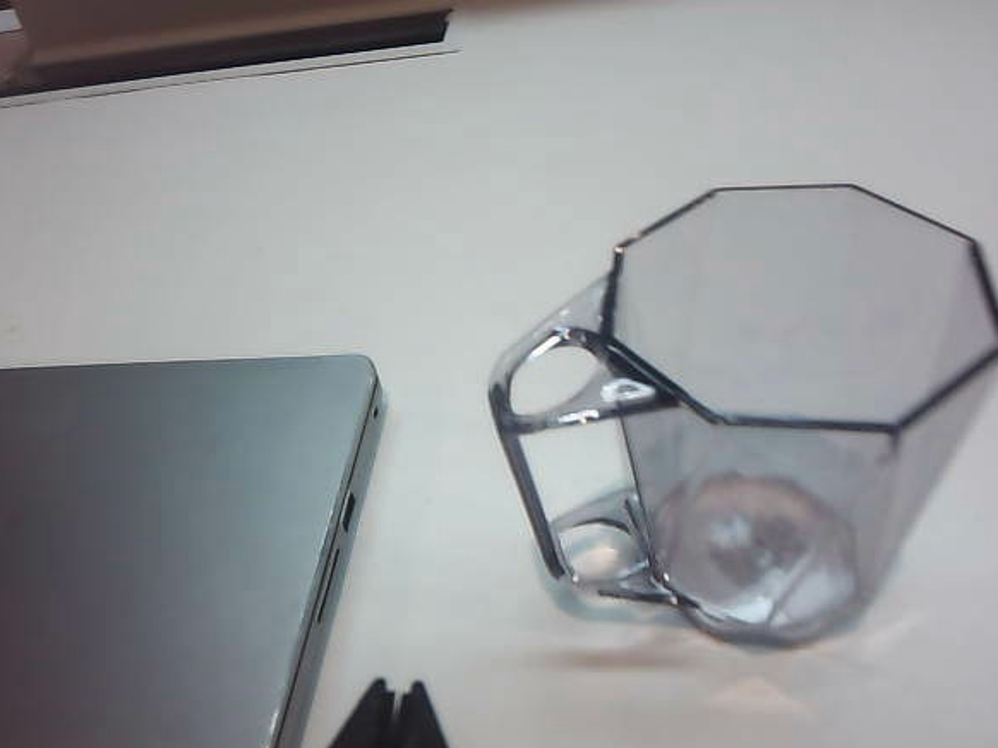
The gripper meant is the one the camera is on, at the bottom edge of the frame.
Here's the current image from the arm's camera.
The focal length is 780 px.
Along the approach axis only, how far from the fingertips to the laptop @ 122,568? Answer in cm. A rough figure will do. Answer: 12
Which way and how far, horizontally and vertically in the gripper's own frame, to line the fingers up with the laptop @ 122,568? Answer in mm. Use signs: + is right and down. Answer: (-107, 94)
